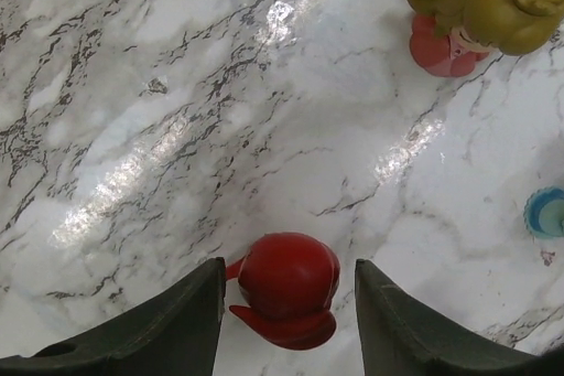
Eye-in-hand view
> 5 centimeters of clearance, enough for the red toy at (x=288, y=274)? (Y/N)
Y
